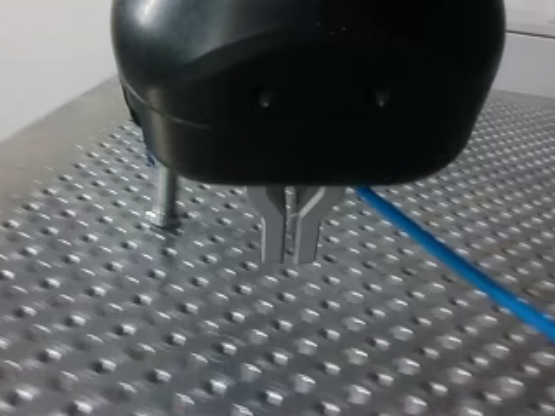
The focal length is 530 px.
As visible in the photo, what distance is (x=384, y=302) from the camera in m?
0.245

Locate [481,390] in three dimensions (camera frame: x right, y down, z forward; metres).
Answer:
(0.077, 0.069, 0.202)

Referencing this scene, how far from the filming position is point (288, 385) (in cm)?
18.9

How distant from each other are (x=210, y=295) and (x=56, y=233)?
0.088 metres

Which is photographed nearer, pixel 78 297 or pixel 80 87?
pixel 78 297

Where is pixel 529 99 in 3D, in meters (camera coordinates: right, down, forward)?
(0.311, -0.133, 0.675)

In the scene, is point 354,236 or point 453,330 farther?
point 354,236

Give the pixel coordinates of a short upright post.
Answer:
(165,193)

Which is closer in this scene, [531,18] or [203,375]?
[203,375]

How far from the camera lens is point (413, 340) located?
0.728 feet

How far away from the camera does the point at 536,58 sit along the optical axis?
43.13 inches

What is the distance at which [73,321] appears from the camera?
203 millimetres

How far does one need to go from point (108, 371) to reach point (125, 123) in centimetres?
26.3

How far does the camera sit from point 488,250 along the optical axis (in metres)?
0.303

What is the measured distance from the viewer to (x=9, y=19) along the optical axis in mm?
1169

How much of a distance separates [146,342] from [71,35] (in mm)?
1150

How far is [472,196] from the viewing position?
1.214 ft

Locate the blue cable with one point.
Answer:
[486,283]

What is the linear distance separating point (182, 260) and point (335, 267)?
0.248ft
